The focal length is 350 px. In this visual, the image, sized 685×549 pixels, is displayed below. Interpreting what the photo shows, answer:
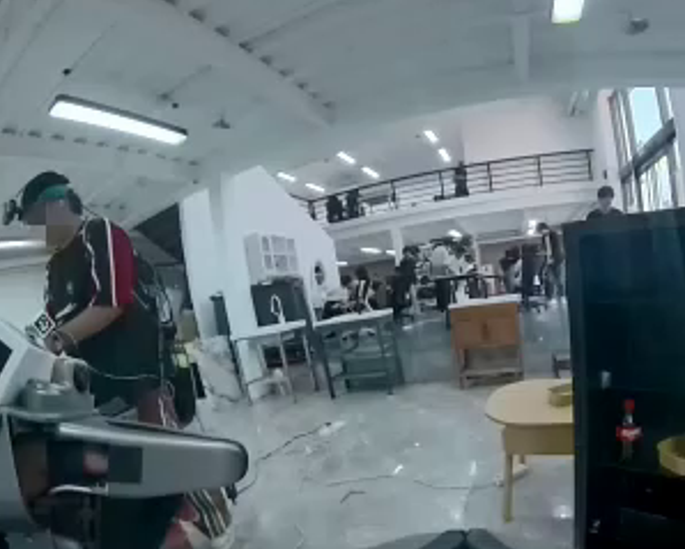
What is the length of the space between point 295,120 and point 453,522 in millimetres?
3888

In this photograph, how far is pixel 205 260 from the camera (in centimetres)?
480.3

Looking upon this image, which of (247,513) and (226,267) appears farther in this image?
(226,267)

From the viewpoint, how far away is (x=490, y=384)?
269.6cm

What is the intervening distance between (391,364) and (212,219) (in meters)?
2.771

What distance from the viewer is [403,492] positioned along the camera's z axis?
1423mm

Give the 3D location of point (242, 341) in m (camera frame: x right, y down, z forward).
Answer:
(-1.153, 0.715, 4.103)

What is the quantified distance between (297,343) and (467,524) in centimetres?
324.7

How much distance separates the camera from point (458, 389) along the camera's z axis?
9.111 ft

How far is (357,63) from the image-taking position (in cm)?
301.0

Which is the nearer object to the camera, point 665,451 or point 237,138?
point 665,451

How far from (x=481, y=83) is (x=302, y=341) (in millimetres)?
3248

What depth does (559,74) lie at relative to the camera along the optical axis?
2.635 metres

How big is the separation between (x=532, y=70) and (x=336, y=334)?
3229 millimetres

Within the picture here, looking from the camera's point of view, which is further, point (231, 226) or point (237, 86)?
point (231, 226)

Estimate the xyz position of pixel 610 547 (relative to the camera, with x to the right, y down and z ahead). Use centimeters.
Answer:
(68.1, 72.8, 54.9)

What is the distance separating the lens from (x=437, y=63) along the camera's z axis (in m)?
3.009

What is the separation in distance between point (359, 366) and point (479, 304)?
4.944ft

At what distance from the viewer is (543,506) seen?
0.994 m

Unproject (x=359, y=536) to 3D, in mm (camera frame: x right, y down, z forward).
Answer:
(-1, 1033, 1176)

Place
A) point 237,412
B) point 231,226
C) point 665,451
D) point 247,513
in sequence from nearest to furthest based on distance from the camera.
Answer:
point 665,451 < point 247,513 < point 237,412 < point 231,226

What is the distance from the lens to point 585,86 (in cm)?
252.8

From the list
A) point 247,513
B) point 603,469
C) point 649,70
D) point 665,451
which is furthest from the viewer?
point 649,70
